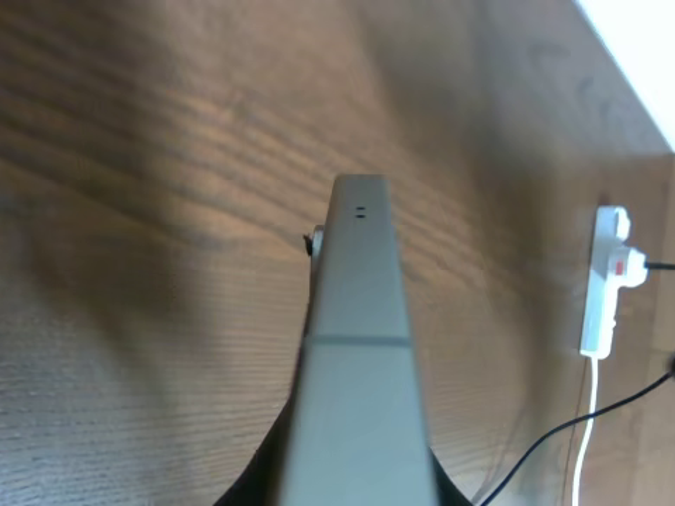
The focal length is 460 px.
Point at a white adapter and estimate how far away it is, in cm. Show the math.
Pixel: (616, 260)
Edge pixels: (608, 354), (625, 209)
Size in the image = sqrt((625 - 608)**2 + (354 - 209)**2) = 146 px
Real size ~ 20.1 cm
Depth = focal length * real size / size in the image = 460 * 20.1 / 146 = 63.3 cm
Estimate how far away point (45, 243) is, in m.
0.174
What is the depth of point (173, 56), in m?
0.204
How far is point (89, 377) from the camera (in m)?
0.188
